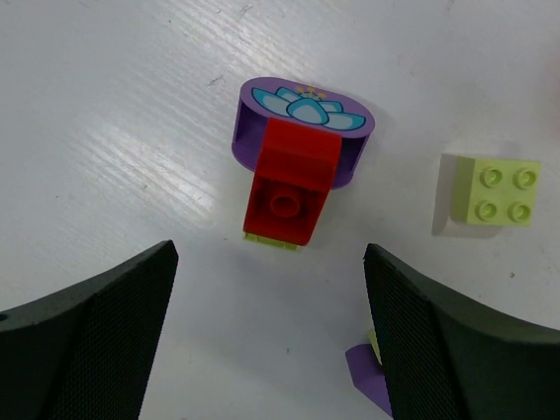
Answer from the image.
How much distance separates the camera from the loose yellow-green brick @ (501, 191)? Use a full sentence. The z-distance from the camera to the loose yellow-green brick @ (501, 191) is 18.0 centimeters.
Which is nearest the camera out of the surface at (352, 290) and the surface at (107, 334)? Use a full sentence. Depth-wise, of the surface at (352, 290) and the surface at (107, 334), the nearer is the surface at (107, 334).
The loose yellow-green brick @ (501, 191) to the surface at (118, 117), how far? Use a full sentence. The surface at (118, 117) lies at a distance from the loose yellow-green brick @ (501, 191) of about 20.0 centimeters.
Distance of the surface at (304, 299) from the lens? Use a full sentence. Relative to the camera, the surface at (304, 299) sits at a depth of 23.2 centimeters.
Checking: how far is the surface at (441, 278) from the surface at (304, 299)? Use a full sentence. Taking depth into account, the surface at (441, 278) and the surface at (304, 299) are 8.3 centimeters apart.
